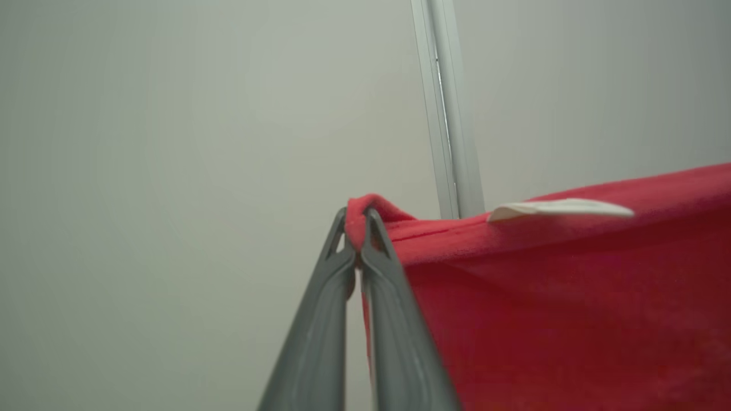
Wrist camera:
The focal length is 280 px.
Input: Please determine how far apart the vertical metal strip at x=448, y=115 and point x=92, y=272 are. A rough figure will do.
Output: 611 millimetres.
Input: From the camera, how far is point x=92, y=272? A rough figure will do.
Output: 405 millimetres.
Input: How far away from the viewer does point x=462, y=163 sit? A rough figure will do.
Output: 446 millimetres.
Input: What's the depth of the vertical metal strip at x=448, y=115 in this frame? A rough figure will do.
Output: 456 millimetres.
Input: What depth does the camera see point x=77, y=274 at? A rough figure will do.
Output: 403 millimetres.
